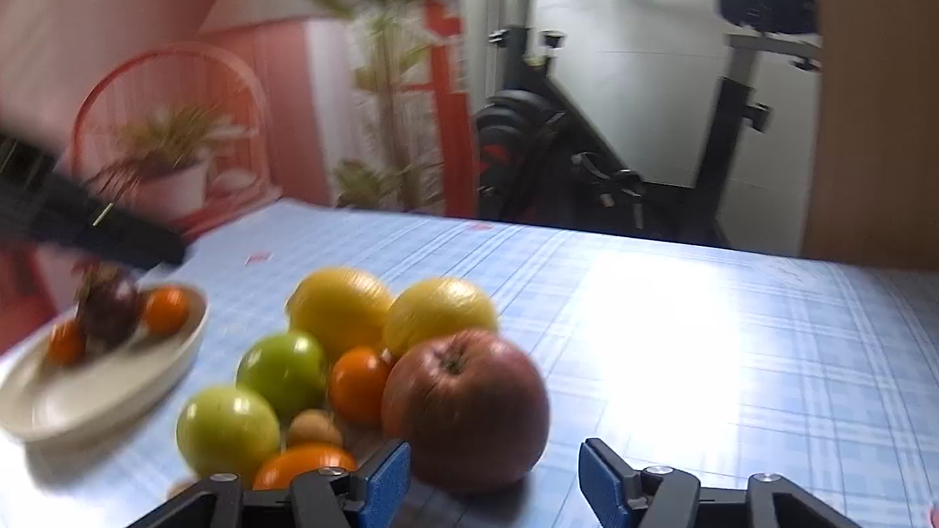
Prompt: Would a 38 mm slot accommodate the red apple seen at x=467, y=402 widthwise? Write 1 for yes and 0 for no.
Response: 0

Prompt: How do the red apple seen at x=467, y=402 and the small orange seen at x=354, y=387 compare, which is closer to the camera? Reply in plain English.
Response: I'd say the red apple.

